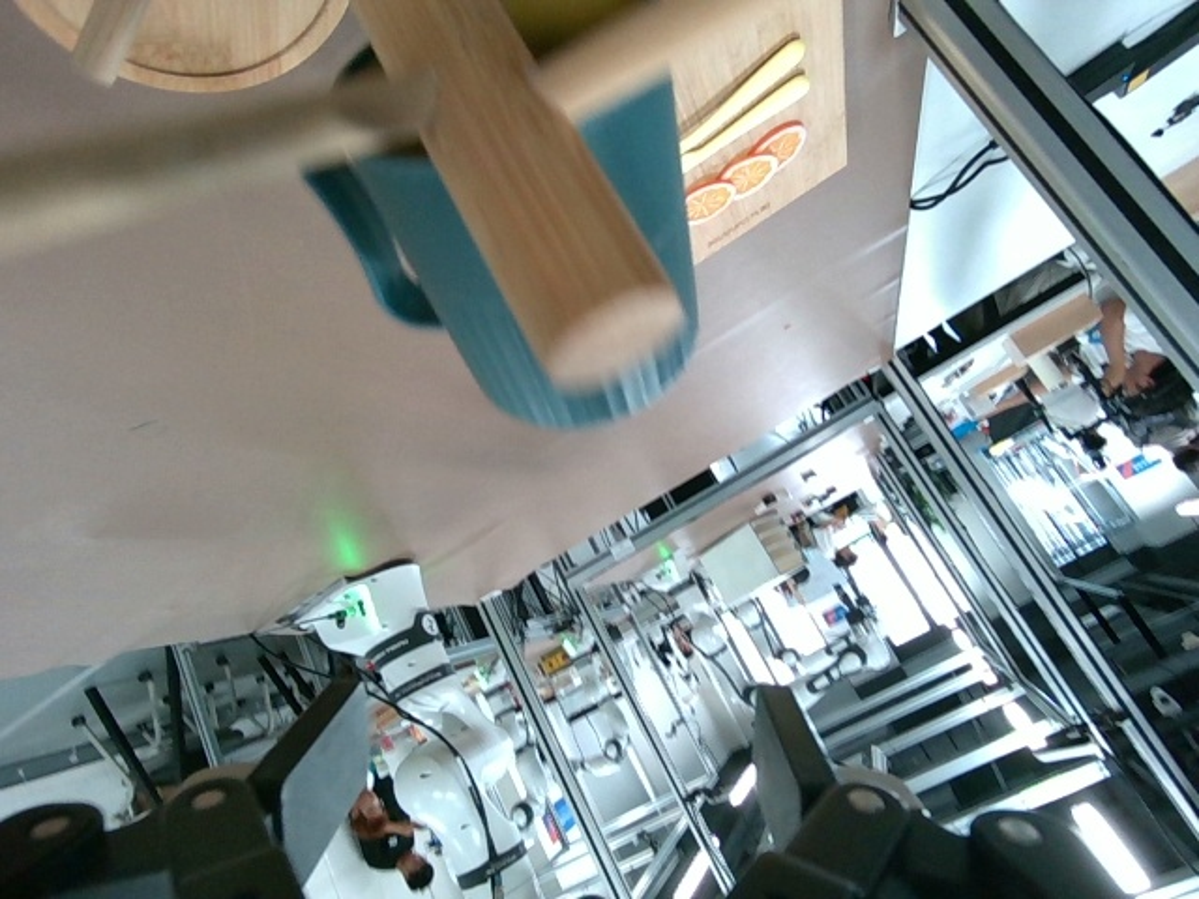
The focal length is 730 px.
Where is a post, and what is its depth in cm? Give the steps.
Pixel: (516, 169)
Edge pixels: (456, 205), (582, 138)
Span in the image = sqrt((582 - 456)^2 + (205 - 138)^2) = 143 px
Actual span ≈ 2.3 cm
Depth = focal length * actual span / span in the image = 730 * 2.3 / 143 = 11.7 cm
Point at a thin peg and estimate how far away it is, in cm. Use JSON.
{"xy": [169, 169], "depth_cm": 9.2}
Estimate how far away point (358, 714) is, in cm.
14.6
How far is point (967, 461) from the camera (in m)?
1.579
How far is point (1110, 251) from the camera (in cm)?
46.0
